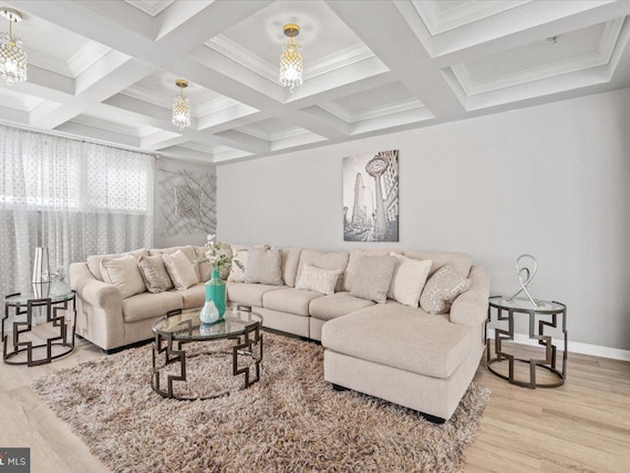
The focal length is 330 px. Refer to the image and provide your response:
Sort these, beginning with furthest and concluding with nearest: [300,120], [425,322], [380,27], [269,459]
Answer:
[300,120], [425,322], [380,27], [269,459]

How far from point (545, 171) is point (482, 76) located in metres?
1.12

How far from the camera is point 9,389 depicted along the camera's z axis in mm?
2444

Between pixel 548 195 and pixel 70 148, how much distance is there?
5.77 m

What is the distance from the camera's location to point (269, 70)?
3.01 metres

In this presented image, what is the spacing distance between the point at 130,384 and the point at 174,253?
6.90 ft

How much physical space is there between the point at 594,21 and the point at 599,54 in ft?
3.34

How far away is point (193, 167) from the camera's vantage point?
5995 mm

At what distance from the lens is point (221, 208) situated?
6314 millimetres

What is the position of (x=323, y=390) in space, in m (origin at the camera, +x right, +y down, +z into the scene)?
(0.06, 1.13, 2.45)

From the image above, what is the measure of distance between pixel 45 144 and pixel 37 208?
0.84m

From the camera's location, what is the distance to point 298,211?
5.19 m

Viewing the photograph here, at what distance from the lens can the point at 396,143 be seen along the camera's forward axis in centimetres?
422

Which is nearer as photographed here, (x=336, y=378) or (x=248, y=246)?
(x=336, y=378)

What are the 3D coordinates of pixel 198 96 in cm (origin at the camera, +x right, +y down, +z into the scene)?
(-129, -155, 368)

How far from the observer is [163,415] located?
2100 mm

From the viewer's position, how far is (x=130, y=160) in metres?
5.07

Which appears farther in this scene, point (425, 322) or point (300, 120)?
point (300, 120)

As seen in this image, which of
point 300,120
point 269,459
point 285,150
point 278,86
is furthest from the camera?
point 285,150

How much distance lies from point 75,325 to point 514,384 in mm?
4189

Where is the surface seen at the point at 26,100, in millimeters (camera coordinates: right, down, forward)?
(-3335, -1571, 3777)

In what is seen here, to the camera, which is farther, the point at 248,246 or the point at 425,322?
the point at 248,246

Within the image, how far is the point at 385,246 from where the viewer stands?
431 centimetres
